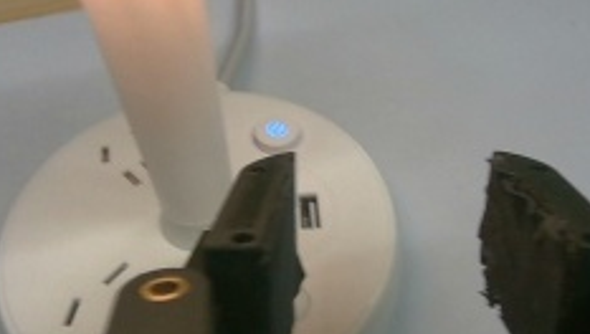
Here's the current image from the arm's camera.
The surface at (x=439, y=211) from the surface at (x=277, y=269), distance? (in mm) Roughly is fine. about 134 millimetres
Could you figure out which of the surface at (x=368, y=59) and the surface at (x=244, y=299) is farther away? the surface at (x=368, y=59)
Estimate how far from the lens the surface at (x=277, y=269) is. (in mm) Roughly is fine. about 82 millimetres
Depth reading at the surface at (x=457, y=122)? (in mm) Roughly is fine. about 234 millimetres
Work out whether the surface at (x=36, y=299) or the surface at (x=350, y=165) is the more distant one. the surface at (x=350, y=165)
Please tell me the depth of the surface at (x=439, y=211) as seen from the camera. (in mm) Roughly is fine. about 203 millimetres
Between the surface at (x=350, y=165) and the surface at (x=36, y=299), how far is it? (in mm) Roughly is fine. about 98 millimetres
